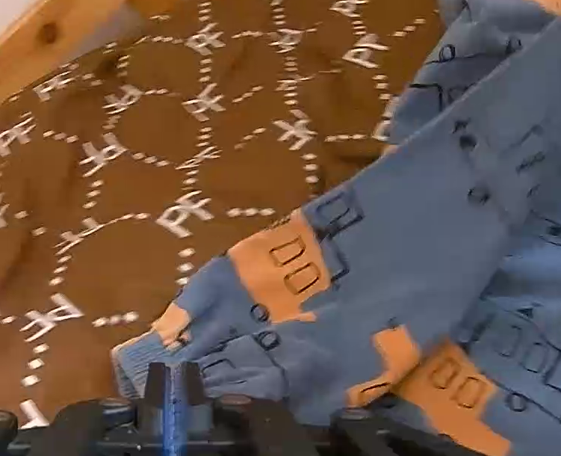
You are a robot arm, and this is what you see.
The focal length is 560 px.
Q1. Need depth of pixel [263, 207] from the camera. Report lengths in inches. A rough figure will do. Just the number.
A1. 13

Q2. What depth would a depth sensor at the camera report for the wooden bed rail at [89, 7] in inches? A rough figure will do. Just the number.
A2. 18

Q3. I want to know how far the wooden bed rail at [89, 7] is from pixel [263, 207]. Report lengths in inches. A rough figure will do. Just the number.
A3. 11

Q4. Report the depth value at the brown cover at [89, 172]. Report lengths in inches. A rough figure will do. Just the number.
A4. 14

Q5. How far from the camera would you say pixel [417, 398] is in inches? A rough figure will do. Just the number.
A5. 10

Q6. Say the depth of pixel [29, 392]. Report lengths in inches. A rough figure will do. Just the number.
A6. 9

